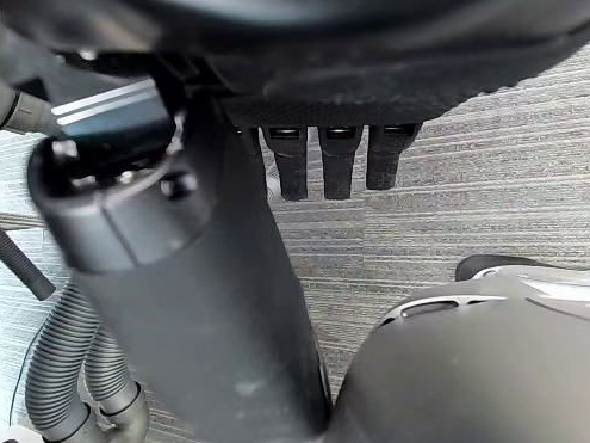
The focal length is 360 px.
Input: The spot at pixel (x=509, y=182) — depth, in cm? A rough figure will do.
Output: 57 centimeters
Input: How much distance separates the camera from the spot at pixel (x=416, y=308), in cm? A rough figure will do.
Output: 10 centimeters
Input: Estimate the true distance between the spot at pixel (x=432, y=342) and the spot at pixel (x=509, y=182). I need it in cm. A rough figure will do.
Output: 58 centimeters
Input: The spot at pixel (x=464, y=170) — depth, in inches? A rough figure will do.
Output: 24 inches
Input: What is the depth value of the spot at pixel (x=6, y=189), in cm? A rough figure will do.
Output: 96 centimeters
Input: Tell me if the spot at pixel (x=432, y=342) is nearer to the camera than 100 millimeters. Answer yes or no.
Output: Yes
